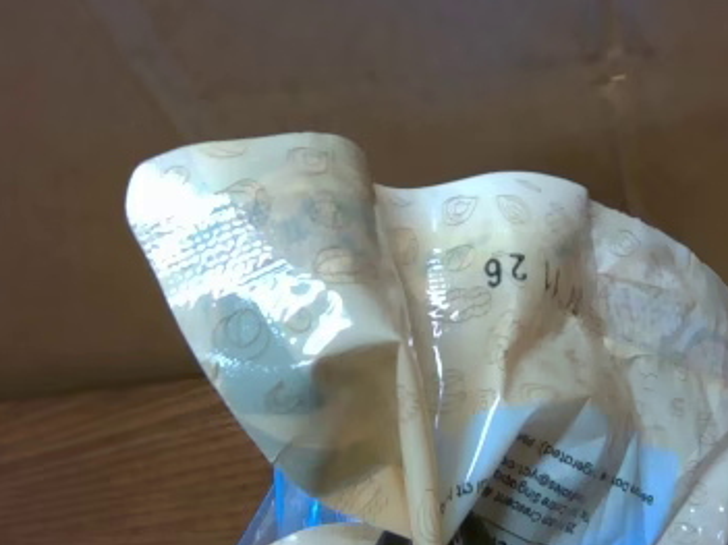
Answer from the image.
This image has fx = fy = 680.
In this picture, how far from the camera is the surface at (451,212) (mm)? 95 millimeters.
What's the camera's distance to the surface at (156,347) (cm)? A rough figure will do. 36 centimeters.
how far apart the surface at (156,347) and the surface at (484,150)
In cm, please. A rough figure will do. 21 centimeters.
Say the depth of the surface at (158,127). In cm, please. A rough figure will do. 25 centimeters.
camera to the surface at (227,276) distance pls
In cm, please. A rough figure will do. 9 centimeters.
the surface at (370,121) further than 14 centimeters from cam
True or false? True.
